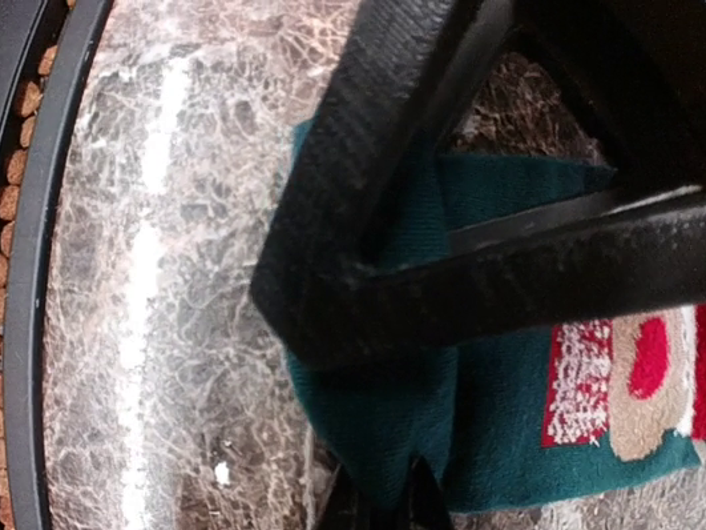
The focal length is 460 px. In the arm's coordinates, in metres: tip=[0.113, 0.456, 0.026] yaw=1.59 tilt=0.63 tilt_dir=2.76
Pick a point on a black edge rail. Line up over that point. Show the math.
Black edge rail: pixel (84, 27)
Going straight down, the gripper lands at: (382, 483)
Offset right in the picture ≈ -0.067 m
Offset up in the picture ≈ 0.098 m
Picture right, in the arm's axes = (cos(yaw), sin(yaw)) = (cos(1.59), sin(1.59)) = (-0.019, 1.000)
Picture up, in the arm's axes = (-sin(yaw), cos(yaw)) = (-1.000, -0.019)
Move = offset right * picture right + offset up * picture up = -0.067 * (-0.019, 1.000) + 0.098 * (-1.000, -0.019) = (-0.097, -0.069) m
Target = tip + move = (0.113, 0.456) + (-0.097, -0.069) = (0.016, 0.387) m
Length of the move = sqrt((-0.097)^2 + (-0.069)^2) = 0.119 m
Lined up before moving (within 0.02 m)? 0.119 >= 0.02, so no
